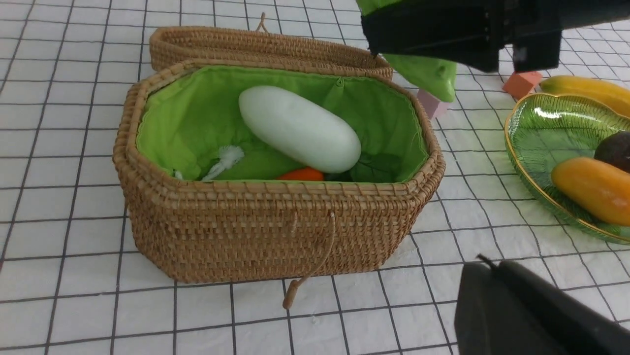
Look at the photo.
Given that the woven basket at (224, 230) won't move, must the oval orange-yellow toy mango at (589, 180) go left or right to reach it? Answer in JSON. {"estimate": "left"}
In this photo, which way must the woven basket at (224, 230) travel vertically to reach the carrot at (300, 173): up or down? Answer in JSON. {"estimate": "up"}
Could you work out how the oval orange-yellow toy mango at (589, 180) must move to reach the carrot at (300, 173), in terms of the camera's left/right, up/down and forward/back? Answer in centimetres. No need to be exact. Count right and down and forward as positive. Answer in JSON. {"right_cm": -33, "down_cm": -1, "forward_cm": -7}
Is the woven basket at (224, 230) too wide relative to a 10 cm gripper opening? Answer in JSON. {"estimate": true}
